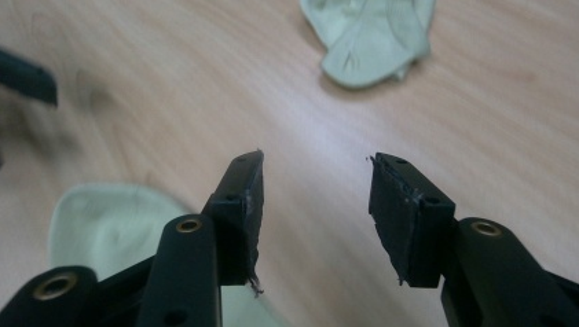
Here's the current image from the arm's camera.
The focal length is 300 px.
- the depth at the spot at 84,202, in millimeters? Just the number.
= 167
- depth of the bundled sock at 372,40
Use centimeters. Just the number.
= 19.9
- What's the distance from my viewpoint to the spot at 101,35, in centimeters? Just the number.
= 24.6
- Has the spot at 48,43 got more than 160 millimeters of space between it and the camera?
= yes
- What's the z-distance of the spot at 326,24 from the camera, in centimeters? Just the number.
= 22.9
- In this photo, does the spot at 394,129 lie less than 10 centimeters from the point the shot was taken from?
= no
